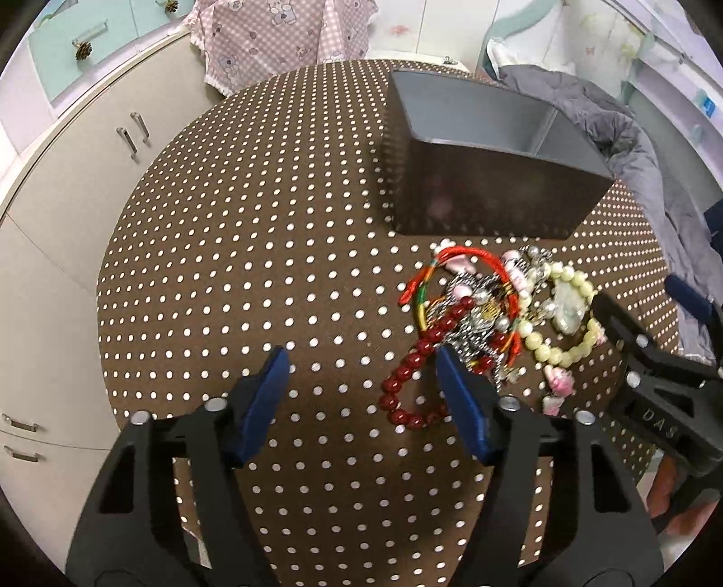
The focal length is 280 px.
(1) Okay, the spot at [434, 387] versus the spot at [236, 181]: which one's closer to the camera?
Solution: the spot at [434, 387]
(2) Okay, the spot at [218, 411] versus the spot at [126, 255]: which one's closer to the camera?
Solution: the spot at [218, 411]
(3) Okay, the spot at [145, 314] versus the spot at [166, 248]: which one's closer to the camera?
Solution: the spot at [145, 314]
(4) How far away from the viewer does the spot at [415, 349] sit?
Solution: 13.2 cm
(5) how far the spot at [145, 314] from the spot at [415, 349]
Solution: 16.0 cm
